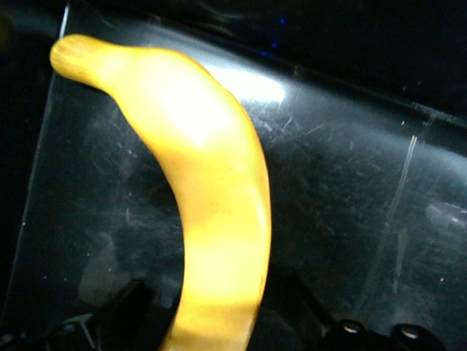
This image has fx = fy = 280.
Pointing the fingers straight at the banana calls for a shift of 0.2 cm to the left and 8.4 cm up.
